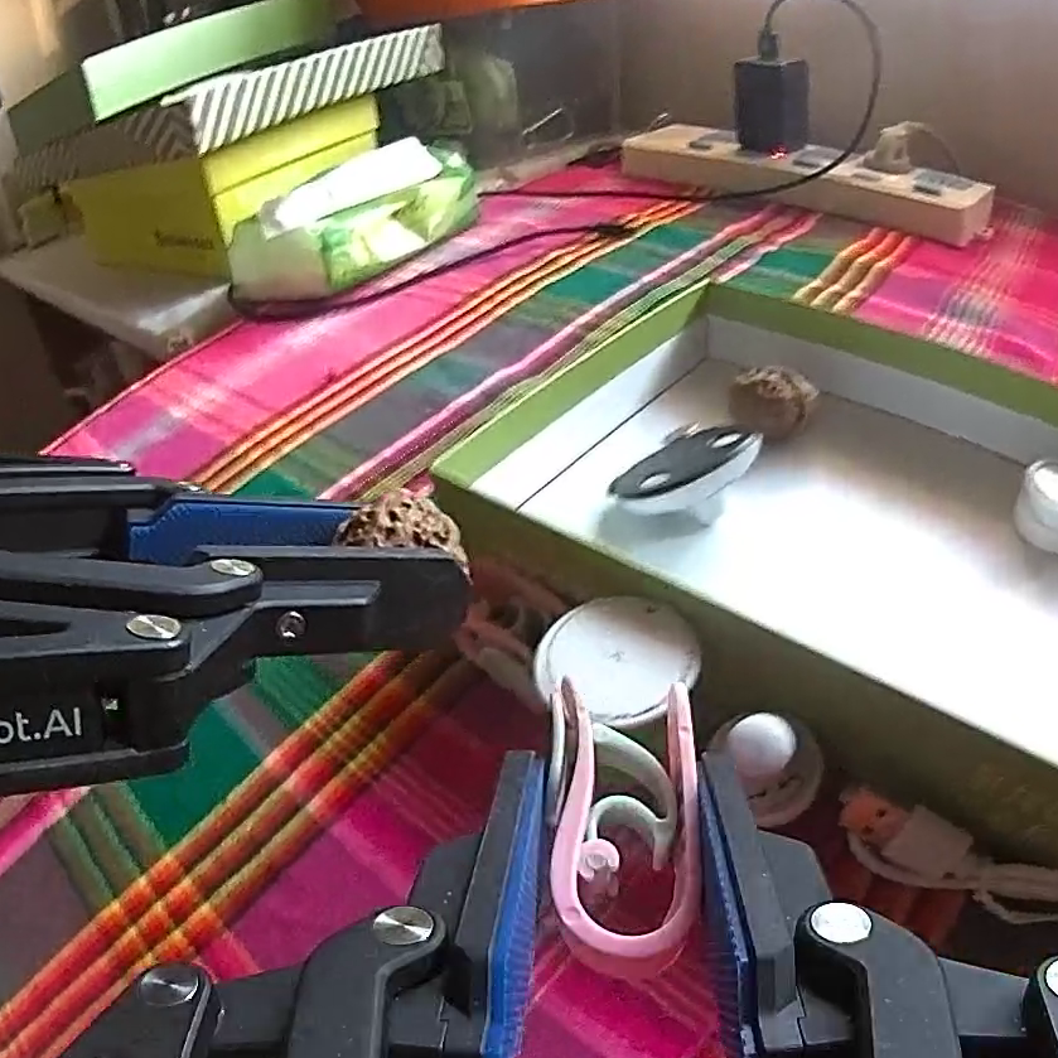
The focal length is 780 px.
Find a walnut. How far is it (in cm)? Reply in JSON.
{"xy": [773, 404], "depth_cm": 24.1}
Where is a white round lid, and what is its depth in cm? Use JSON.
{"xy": [626, 648], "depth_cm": 16.2}
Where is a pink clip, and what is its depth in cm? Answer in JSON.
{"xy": [604, 950], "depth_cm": 9.6}
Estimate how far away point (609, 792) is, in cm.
11.7
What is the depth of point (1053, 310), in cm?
33.5
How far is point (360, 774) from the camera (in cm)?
18.1
